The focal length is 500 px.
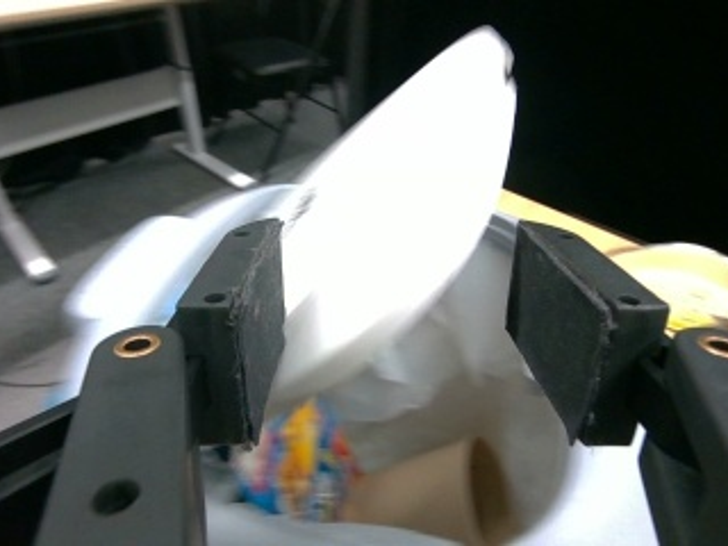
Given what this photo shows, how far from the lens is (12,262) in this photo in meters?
1.593

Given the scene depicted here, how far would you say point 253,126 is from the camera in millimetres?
2399

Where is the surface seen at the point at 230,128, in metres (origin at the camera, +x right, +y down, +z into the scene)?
(-0.636, -0.691, 2.360)

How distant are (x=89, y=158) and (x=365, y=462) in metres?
2.116

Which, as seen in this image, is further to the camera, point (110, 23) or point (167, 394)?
point (110, 23)

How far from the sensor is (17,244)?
63.01 inches

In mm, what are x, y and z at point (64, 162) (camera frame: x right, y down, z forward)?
(-1178, -435, 1935)

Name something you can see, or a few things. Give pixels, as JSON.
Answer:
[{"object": "blurred white lid", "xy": [394, 203]}]

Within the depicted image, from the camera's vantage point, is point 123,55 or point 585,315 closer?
point 585,315

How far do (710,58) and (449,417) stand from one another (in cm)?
72.8

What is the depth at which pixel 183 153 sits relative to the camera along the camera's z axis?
2.150 meters

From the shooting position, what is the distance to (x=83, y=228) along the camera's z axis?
1.751 m

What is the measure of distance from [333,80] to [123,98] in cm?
100.5

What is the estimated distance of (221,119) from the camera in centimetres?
235.5

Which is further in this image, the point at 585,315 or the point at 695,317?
the point at 695,317

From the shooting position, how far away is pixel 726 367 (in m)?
0.067

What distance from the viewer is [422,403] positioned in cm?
30.3

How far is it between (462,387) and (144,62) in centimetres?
212.7
